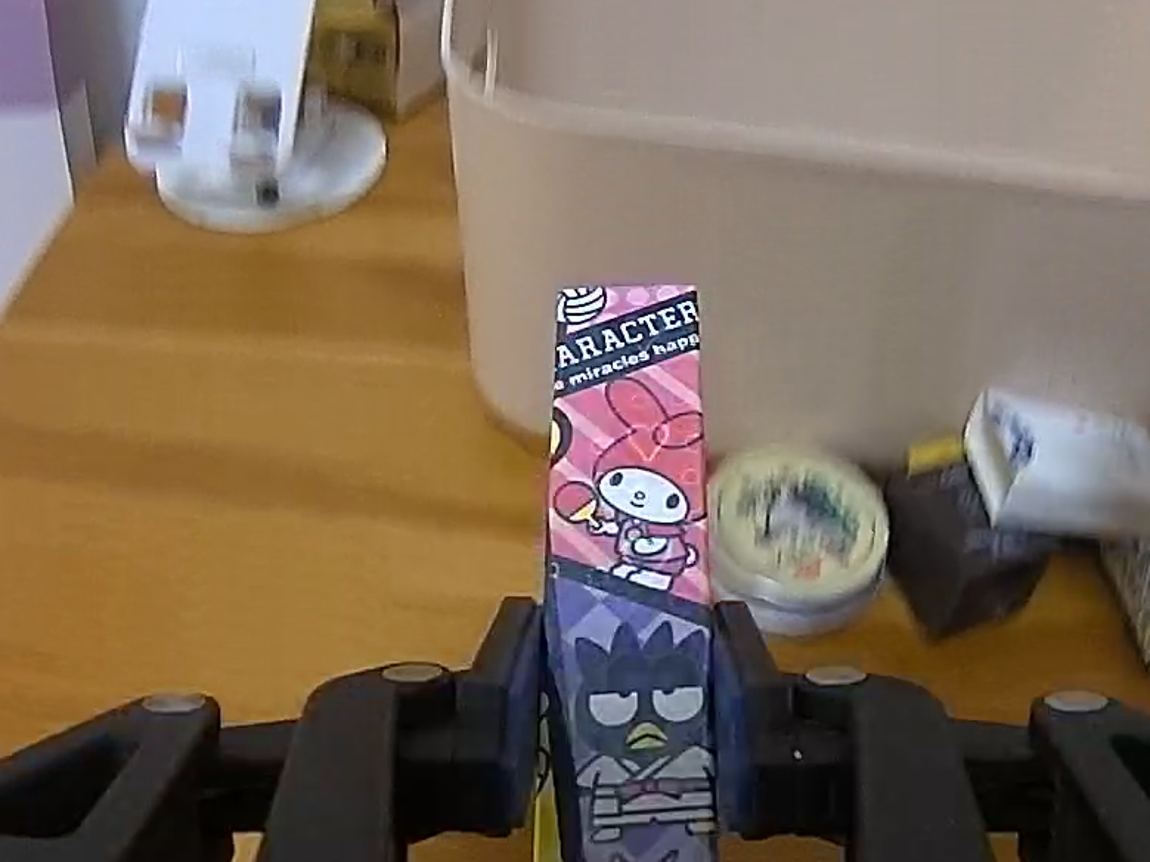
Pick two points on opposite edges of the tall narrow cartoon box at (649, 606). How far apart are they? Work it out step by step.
Actual size ≈ 2.1 cm
Endpoints: (545, 606), (707, 606)
Size in the image = 707 − 545 = 162 px
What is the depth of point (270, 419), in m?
0.327
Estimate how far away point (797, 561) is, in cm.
27.6
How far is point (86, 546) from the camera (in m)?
0.282
